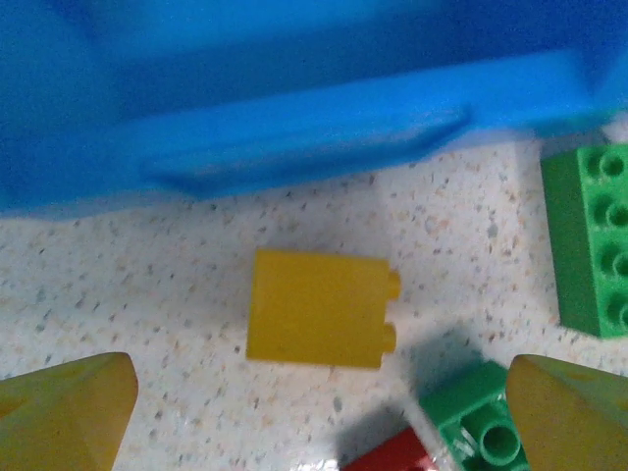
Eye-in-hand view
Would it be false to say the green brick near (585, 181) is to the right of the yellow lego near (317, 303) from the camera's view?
no
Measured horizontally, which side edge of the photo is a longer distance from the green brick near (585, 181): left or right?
left
